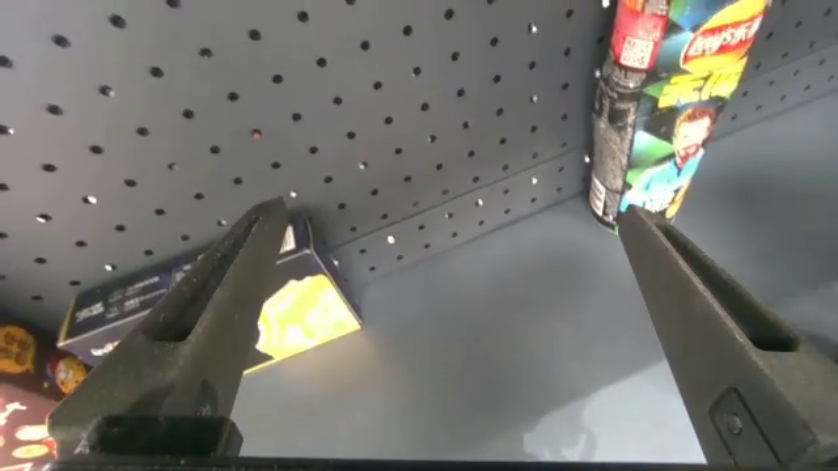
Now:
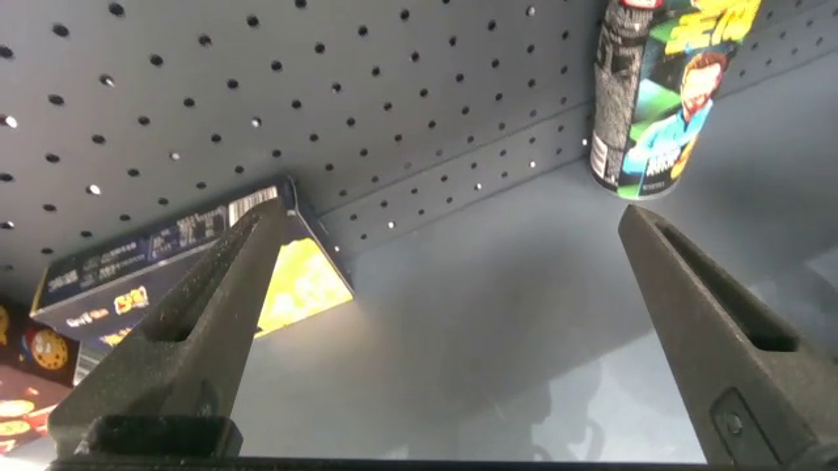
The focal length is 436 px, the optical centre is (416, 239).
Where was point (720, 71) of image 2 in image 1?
[710, 123]
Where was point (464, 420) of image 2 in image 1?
[466, 451]
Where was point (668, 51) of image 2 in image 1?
[661, 105]
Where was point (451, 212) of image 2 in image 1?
[456, 246]
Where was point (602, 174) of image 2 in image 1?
[601, 213]
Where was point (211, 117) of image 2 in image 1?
[234, 162]
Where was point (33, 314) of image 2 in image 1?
[61, 344]
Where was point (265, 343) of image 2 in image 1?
[274, 370]
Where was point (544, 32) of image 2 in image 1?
[545, 83]
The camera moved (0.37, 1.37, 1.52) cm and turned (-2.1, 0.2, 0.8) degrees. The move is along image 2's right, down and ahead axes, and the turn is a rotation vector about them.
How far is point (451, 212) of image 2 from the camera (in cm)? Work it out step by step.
Same point in image 1: (456, 246)
Lens distortion: small
Corrected for the turn = (456, 246) rotated by (2.1, -0.2, -0.8) degrees = (454, 229)
Parallax in y = 229 - 212 = 17 px
Pixels from centre = 229 - 239 = -10 px
Depth = (focal length * move down - pixels from centre * move ahead) / parallax = (436 * 1.37 - (-10) * 1.52) / 17 = (597.32 - (-15.2)) / 17 = 612.52 / 17 = 36.0 cm
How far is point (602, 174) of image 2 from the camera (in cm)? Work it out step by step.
Same point in image 1: (601, 213)
Lens distortion: small
Corrected for the turn = (601, 213) rotated by (2.1, -0.2, -0.8) degrees = (599, 194)
Parallax in y = 194 - 174 = 20 px
Pixels from centre = 194 - 239 = -45 px
Depth = (focal length * move down - pixels from centre * move ahead) / parallax = (436 * 1.37 - (-45) * 1.52) / 20 = (597.32 - (-68.4)) / 20 = 665.72 / 20 = 33.3 cm
